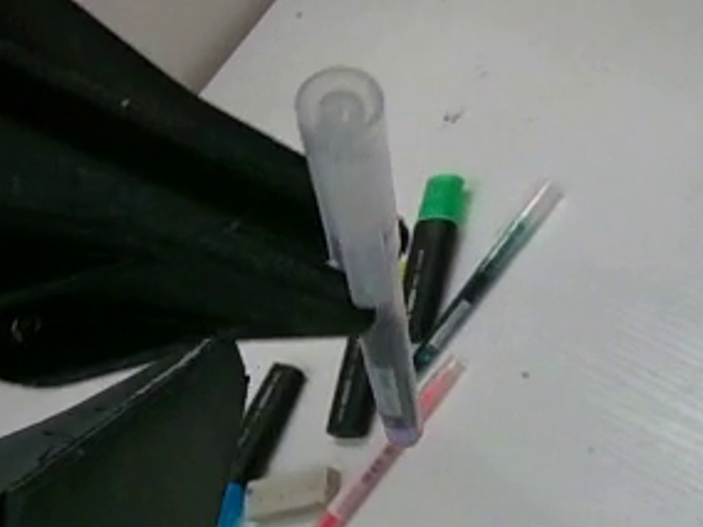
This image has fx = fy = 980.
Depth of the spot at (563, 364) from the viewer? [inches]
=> roughly 18.6 in
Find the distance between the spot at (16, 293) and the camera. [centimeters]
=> roughly 18.3 cm
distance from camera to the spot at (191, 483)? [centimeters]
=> roughly 13.4 cm
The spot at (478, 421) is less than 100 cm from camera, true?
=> yes
